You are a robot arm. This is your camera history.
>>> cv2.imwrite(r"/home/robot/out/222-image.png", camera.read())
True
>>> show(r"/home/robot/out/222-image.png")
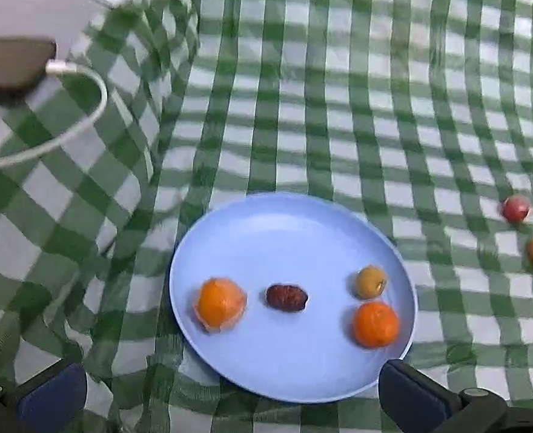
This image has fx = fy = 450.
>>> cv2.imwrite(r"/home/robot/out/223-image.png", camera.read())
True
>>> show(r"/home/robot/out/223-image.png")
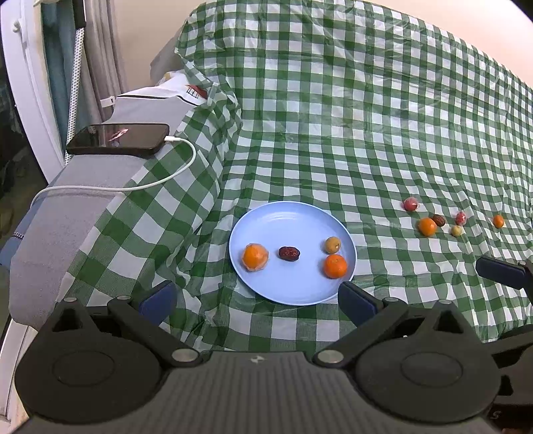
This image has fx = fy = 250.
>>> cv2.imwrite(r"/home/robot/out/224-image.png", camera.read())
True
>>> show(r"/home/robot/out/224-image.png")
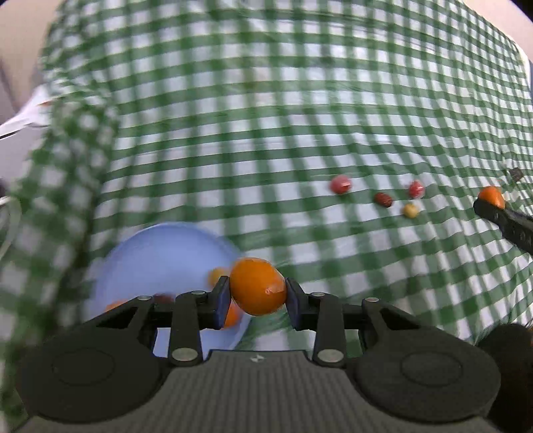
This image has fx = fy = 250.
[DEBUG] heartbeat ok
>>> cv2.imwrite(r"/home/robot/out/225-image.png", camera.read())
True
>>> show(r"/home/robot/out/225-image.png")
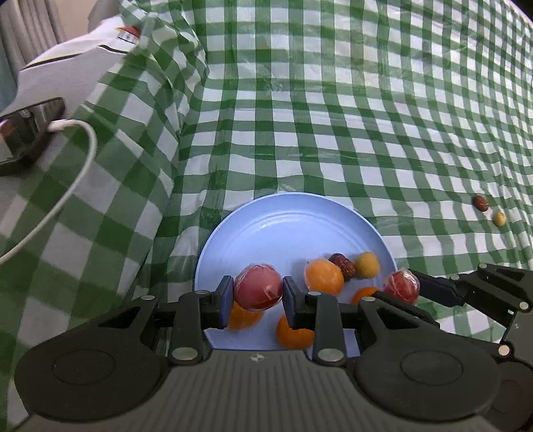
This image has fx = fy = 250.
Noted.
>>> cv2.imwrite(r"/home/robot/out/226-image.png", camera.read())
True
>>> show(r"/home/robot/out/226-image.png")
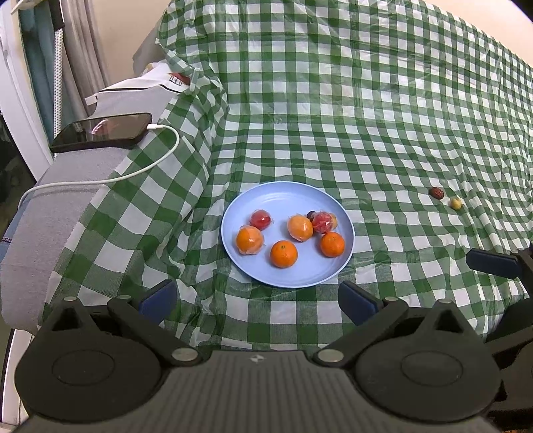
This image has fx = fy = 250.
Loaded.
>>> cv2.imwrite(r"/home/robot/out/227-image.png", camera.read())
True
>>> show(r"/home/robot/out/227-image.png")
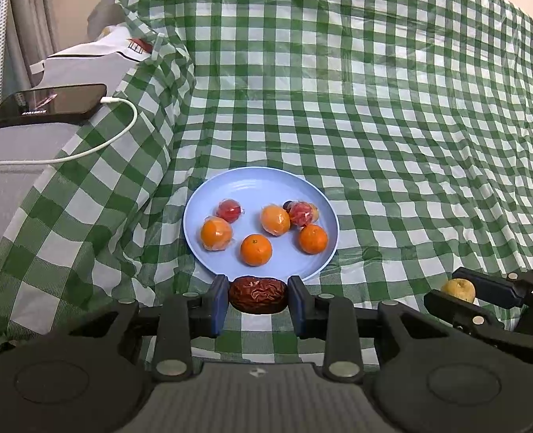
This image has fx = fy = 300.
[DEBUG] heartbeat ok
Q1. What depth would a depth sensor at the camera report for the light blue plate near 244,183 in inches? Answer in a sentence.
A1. Looking through the camera, the light blue plate near 244,183 is about 16.9in away.

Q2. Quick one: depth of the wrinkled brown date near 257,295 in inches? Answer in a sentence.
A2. From the lens, the wrinkled brown date near 257,295 is about 5.3in away.

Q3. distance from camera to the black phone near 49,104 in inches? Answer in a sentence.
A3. The scene depth at the black phone near 49,104 is 10.4in.

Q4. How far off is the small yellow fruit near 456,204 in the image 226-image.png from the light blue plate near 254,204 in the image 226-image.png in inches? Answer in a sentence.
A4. The distance separating the light blue plate near 254,204 in the image 226-image.png and the small yellow fruit near 456,204 in the image 226-image.png is roughly 17.1in.

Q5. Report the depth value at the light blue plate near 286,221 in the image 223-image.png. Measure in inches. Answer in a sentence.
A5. The estimated depth of the light blue plate near 286,221 in the image 223-image.png from the camera is 17.0in.

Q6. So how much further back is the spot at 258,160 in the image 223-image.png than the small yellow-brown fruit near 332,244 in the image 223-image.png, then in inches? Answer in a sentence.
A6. The range offset of the spot at 258,160 in the image 223-image.png beyond the small yellow-brown fruit near 332,244 in the image 223-image.png is 7.4in.

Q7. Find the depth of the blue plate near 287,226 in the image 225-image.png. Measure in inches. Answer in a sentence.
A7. The scene depth at the blue plate near 287,226 in the image 225-image.png is 10.3in.

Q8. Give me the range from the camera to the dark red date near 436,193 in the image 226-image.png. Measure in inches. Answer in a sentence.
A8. The dark red date near 436,193 in the image 226-image.png appears at a camera distance of 17.0in.

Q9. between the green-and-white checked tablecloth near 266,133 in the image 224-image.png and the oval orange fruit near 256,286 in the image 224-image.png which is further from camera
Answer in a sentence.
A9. When the green-and-white checked tablecloth near 266,133 in the image 224-image.png and the oval orange fruit near 256,286 in the image 224-image.png are compared by camera distance, the farther is the green-and-white checked tablecloth.

